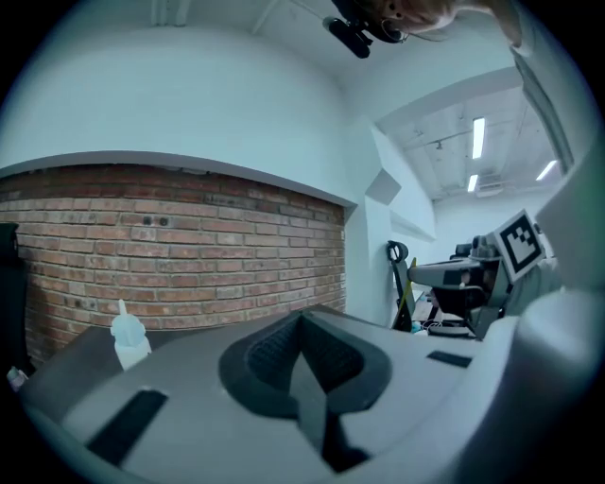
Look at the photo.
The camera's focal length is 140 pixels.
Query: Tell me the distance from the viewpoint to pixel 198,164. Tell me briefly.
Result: About 44.3 cm from the camera.
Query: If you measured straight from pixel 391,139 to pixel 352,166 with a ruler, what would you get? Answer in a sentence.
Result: I get 183.5 cm.
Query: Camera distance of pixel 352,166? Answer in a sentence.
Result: It's 94.8 cm away.
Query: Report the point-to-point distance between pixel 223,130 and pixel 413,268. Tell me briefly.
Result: Just about 74.7 cm.
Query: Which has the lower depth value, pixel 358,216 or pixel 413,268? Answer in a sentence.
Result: Pixel 413,268 is the nearer one.
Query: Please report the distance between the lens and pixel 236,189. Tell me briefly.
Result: About 61.1 cm from the camera.
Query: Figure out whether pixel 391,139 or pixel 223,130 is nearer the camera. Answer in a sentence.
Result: I'd say pixel 223,130.
